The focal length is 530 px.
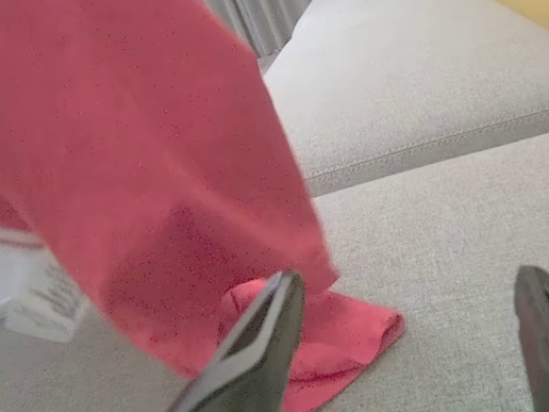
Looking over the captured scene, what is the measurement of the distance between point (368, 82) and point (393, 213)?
1.365 feet

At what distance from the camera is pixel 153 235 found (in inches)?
9.11

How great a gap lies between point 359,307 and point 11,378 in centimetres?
22.8

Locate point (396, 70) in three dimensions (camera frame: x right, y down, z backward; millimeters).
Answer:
(169, -189, -729)

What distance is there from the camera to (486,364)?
203mm

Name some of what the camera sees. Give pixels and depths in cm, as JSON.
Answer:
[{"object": "jersey", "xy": [38, 85], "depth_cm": 22.0}]

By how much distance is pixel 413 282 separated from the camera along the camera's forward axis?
0.886 feet

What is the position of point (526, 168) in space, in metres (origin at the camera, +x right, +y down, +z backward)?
(0.175, -0.027, -0.343)

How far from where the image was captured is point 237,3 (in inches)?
143.95

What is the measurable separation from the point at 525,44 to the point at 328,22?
77.5cm

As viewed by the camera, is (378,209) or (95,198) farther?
(378,209)

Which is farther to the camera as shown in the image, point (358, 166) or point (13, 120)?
point (358, 166)

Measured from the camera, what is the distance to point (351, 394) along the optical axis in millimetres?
221

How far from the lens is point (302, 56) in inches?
42.29

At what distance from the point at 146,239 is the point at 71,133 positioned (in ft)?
0.157

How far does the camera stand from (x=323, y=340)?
23.9 centimetres

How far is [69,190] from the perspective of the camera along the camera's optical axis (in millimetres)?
227
